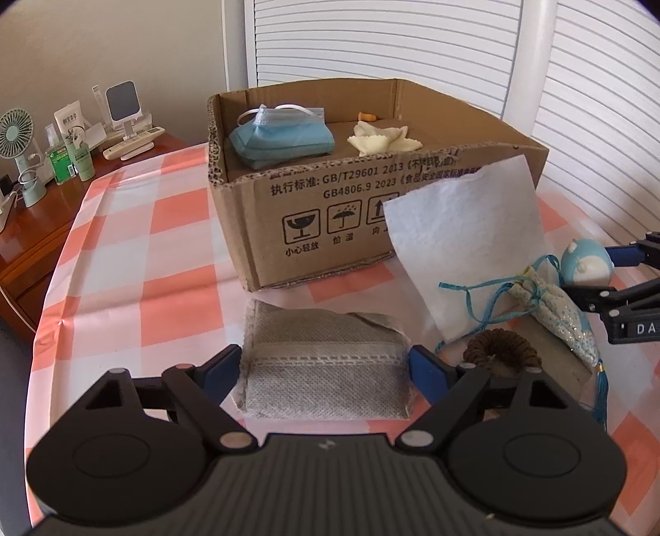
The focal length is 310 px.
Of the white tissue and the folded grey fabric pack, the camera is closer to the folded grey fabric pack.
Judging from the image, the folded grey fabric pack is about 77 mm long.
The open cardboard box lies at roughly 161 mm from the camera.
